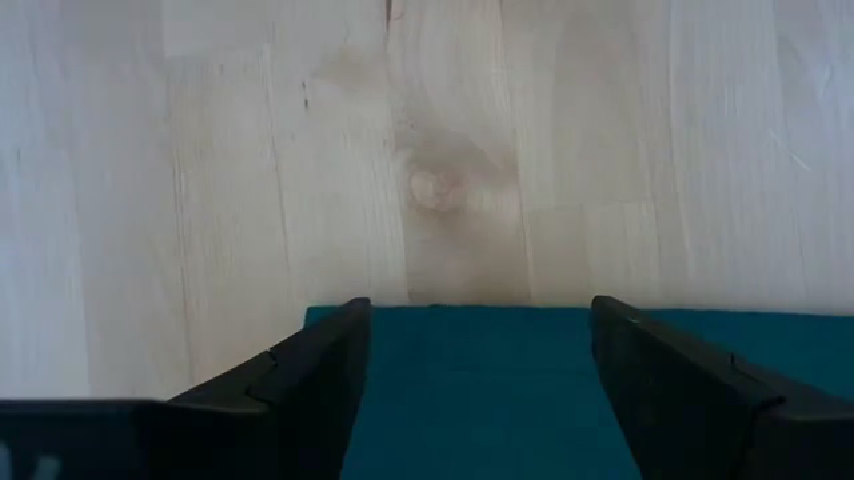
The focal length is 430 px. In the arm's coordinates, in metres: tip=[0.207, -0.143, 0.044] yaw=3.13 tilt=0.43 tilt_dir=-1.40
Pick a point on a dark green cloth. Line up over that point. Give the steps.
Dark green cloth: at (466, 392)
Going straight down, the gripper lands at: (470, 305)
Offset right in the picture ≈ -0.003 m
Offset up in the picture ≈ -0.029 m
Picture right, in the arm's axes = (cos(yaw), sin(yaw)) = (cos(3.13), sin(3.13)) = (-1.000, 0.012)
Picture up, in the arm's axes = (-sin(yaw), cos(yaw)) = (-0.012, -1.000)
Move = offset right * picture right + offset up * picture up = -0.003 * (-1.000, 0.012) + (-0.029) * (-0.012, -1.000) = (0.003, 0.029) m
New position = tip + move = (0.207, -0.143) + (0.003, 0.029) = (0.210, -0.114) m
Distance to move = sqrt(0.003^2 + 0.029^2) = 0.029 m
Lined up already (within 0.02 m)? 0.029 >= 0.02, so no
